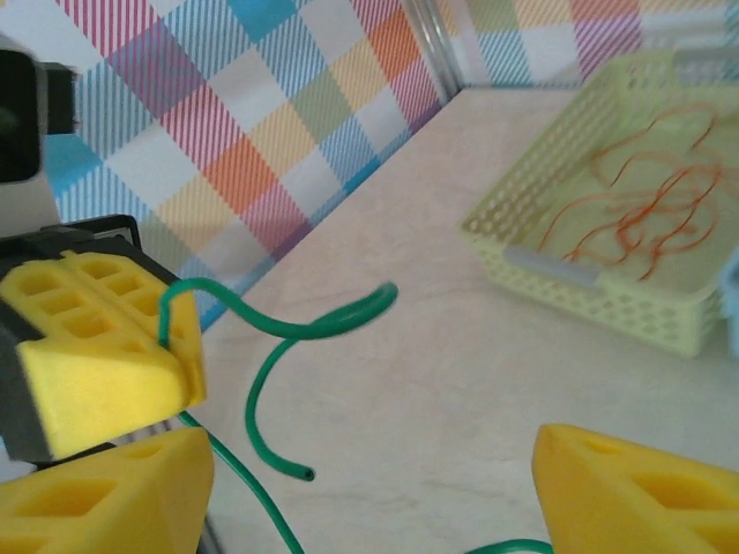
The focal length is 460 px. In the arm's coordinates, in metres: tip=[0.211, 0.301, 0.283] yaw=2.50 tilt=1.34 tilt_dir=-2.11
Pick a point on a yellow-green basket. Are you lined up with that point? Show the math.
Yellow-green basket: at (555, 277)
Where the gripper would land if lowered vertically: below the image
Offset right in the image: about 0.070 m
Offset up in the image: about 0.212 m
Image right, in the arm's axes = (cos(yaw), sin(yaw)) = (cos(2.50), sin(2.50)) = (-0.801, 0.598)
Image up, in the arm's axes = (-sin(yaw), cos(yaw)) = (-0.598, -0.801)
Move = offset right * image right + offset up * image up = 0.070 * (-0.801, 0.598) + 0.212 * (-0.598, -0.801) = (-0.183, -0.128) m
New position = tip + move = (0.211, 0.301) + (-0.183, -0.128) = (0.028, 0.173) m
Distance to move = sqrt((-0.183)^2 + (-0.128)^2) = 0.223 m
Lined up (within 0.02 m)? 0.223 >= 0.02, so no
